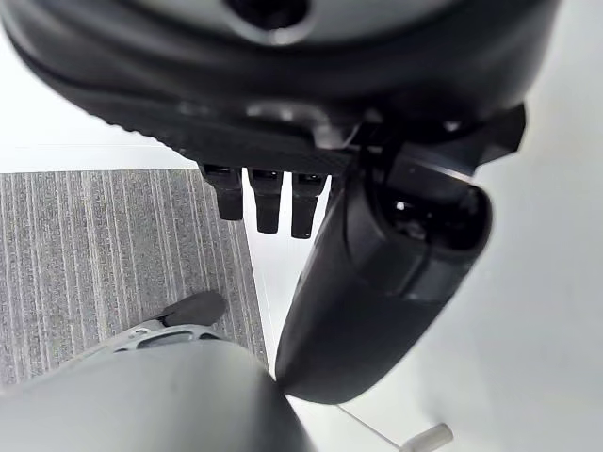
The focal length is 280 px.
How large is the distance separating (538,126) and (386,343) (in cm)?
10.1

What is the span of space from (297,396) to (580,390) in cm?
10.7

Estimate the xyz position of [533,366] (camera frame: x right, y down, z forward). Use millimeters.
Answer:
(91, 54, 119)

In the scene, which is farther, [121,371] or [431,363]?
[431,363]

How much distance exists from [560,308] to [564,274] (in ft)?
0.044

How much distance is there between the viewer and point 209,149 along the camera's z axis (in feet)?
0.214

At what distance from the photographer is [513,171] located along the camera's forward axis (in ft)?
0.377

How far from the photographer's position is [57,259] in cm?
49.0

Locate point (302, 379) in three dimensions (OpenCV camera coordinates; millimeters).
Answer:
(-3, 41, 83)

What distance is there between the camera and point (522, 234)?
4.55 inches

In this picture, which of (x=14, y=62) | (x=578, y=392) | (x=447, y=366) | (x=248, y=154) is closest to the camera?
(x=248, y=154)

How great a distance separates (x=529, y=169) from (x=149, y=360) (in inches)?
5.83

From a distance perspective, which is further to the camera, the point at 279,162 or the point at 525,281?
the point at 525,281

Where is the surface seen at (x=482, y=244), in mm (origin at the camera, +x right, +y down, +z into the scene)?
(32, 1, 55)

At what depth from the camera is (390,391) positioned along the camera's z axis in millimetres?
203

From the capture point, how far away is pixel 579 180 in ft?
0.320

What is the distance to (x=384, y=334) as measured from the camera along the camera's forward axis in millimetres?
65

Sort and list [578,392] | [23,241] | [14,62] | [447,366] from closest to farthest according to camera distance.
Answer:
[578,392] < [447,366] < [14,62] < [23,241]

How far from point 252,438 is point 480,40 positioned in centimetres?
8.9

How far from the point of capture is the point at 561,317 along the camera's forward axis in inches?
4.27

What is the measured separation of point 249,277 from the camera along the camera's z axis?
592mm
